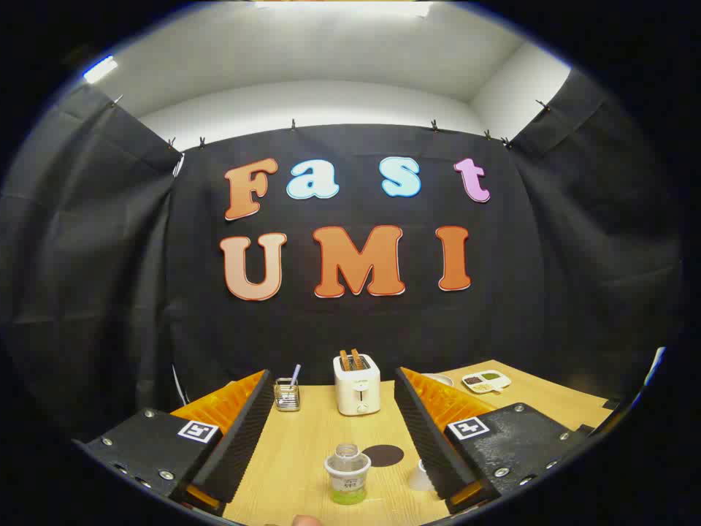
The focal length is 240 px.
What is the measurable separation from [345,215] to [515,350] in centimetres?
107.2

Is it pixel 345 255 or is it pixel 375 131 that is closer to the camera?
pixel 345 255

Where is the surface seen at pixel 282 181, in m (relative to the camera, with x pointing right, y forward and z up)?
(-0.284, 0.947, 0.405)

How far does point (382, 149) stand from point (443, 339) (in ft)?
3.304

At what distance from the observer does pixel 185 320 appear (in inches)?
30.80

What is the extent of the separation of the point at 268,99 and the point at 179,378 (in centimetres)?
190.4

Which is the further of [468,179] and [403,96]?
[403,96]

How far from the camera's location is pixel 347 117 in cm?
116.7

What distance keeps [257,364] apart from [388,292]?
0.595 meters

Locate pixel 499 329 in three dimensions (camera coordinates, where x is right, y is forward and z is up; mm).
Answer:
(684, 895, -336)

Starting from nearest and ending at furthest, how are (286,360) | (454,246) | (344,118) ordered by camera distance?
(286,360), (454,246), (344,118)

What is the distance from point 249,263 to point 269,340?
0.348 meters

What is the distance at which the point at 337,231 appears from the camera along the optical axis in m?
0.910

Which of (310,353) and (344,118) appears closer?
(310,353)

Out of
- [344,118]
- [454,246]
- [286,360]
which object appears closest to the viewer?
[286,360]

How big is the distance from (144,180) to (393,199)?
1181 mm

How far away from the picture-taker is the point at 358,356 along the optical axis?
2.107 ft

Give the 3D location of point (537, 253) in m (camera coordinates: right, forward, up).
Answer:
(1.002, 0.988, 0.073)

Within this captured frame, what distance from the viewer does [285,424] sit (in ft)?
1.514

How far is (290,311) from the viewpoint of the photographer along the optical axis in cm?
84.0

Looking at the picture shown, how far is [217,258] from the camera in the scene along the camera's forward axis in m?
0.857

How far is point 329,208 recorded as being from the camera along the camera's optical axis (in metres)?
0.936

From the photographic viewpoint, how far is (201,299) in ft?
2.680
